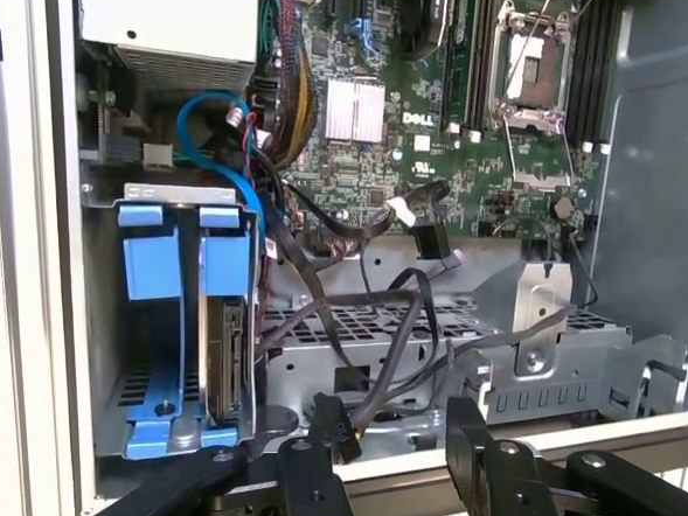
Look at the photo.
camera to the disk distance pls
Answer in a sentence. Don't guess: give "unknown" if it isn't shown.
Its depth is about 0.217m.
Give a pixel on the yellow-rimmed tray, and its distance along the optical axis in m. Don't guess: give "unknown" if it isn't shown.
unknown
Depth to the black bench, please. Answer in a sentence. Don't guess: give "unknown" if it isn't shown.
unknown
